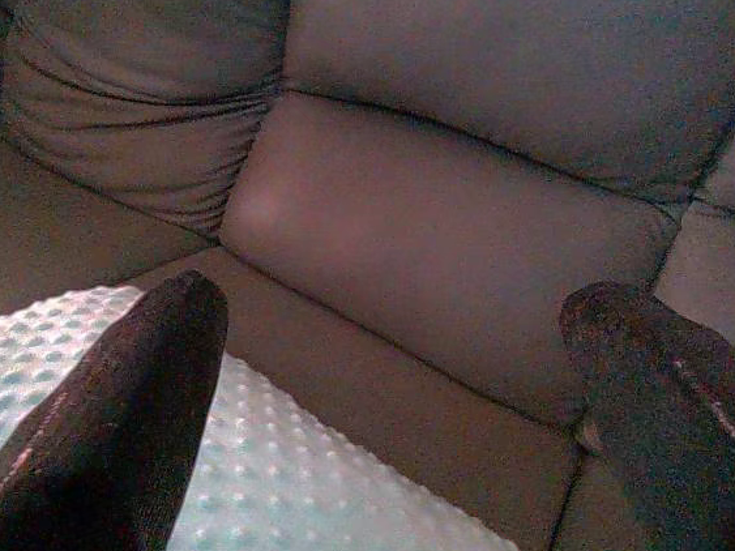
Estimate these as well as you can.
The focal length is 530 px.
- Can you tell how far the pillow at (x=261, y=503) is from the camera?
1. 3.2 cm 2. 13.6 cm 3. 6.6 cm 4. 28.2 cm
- 4
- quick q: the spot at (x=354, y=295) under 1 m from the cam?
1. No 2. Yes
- 2
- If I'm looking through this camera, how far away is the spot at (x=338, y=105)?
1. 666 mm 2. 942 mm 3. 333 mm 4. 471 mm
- 1
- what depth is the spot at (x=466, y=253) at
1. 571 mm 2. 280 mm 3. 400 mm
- 1
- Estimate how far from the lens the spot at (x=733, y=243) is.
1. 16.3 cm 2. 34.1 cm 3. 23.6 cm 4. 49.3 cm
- 4
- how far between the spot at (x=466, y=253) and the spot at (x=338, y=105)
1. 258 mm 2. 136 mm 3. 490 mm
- 1
